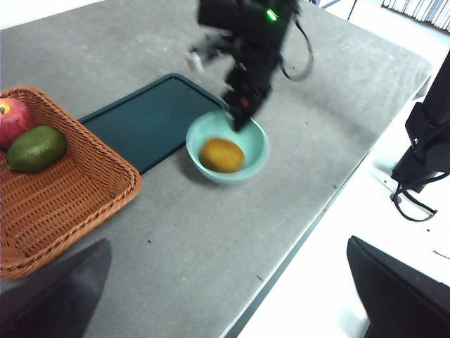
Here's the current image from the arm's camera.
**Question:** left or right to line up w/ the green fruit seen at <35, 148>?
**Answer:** left

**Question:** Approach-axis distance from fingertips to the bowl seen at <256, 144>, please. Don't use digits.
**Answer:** four hundred one millimetres

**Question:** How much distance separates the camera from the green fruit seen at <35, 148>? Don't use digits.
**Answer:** four hundred forty-nine millimetres

